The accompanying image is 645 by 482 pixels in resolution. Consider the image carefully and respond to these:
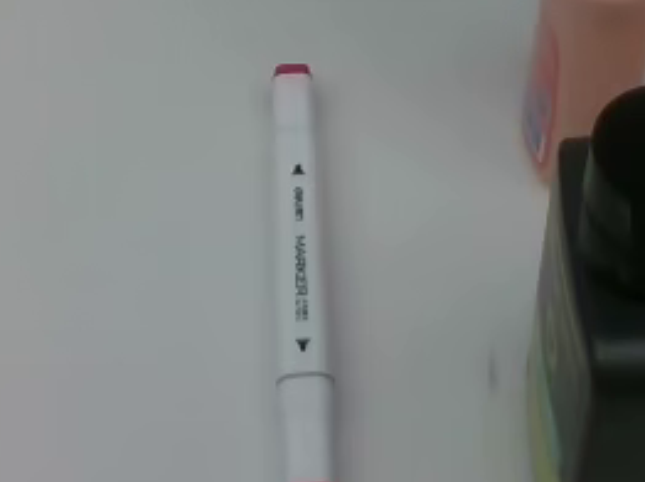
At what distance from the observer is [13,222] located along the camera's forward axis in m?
0.451

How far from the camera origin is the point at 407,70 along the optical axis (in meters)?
0.483

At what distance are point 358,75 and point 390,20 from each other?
27 millimetres

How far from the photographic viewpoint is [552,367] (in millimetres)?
346

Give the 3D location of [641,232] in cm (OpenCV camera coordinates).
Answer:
(6.1, -0.2, 28.5)

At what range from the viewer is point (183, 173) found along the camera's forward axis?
46.0 cm

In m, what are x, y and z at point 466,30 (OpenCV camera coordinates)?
(0.048, -0.070, 0.493)

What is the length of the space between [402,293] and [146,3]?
145 mm

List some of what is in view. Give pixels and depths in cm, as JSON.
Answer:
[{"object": "marker", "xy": [296, 288], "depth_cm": 41.6}]

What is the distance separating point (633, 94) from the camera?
293 mm

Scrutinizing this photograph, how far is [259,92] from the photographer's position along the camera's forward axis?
47.9 cm

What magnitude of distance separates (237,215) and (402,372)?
2.89 inches

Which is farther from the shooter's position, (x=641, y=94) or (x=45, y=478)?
(x=45, y=478)

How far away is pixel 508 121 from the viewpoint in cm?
47.0

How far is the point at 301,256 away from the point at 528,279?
0.221ft

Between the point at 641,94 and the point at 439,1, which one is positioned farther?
the point at 439,1

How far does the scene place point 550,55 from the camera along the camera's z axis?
0.419 metres

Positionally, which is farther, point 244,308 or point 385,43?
point 385,43
